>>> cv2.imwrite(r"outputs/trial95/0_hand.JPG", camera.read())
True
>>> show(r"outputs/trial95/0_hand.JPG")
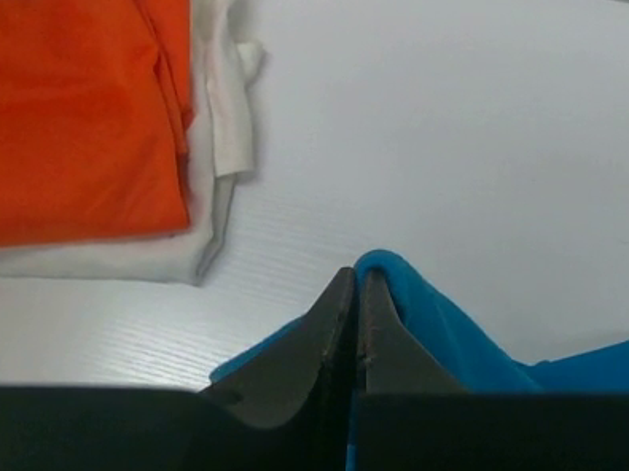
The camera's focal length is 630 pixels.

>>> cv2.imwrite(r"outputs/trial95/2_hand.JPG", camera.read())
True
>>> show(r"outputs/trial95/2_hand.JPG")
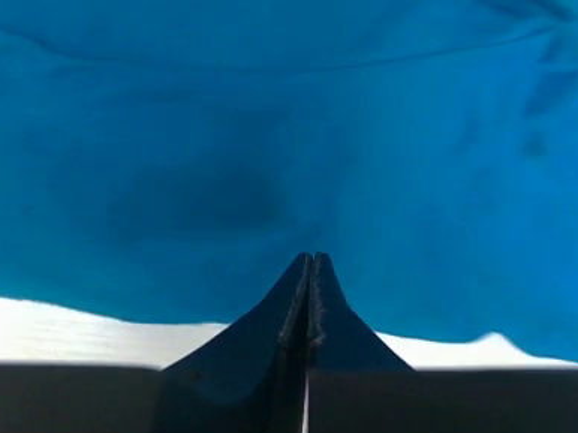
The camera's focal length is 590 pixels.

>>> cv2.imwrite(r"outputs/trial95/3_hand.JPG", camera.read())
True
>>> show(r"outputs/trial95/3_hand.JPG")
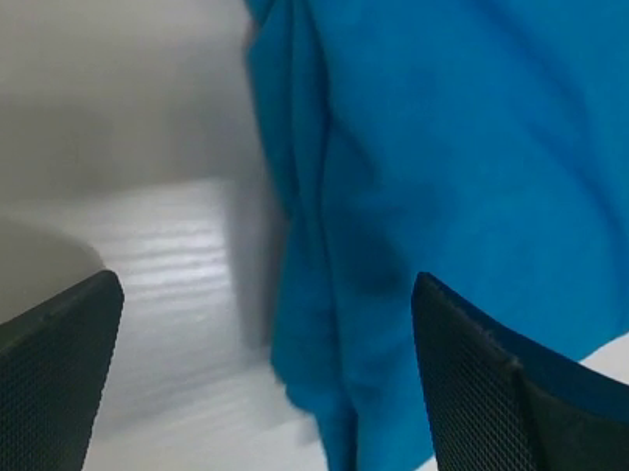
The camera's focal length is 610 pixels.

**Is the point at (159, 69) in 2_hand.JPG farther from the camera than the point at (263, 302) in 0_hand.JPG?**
no

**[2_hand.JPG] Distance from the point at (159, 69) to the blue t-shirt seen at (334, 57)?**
5.0 cm

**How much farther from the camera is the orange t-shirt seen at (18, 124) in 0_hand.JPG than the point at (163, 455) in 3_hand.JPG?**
23.7 cm

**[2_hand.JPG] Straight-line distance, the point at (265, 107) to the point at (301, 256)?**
4.9 cm

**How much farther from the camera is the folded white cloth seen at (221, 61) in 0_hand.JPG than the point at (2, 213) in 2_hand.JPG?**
29.0 cm

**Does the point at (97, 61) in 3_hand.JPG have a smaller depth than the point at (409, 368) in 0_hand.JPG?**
no

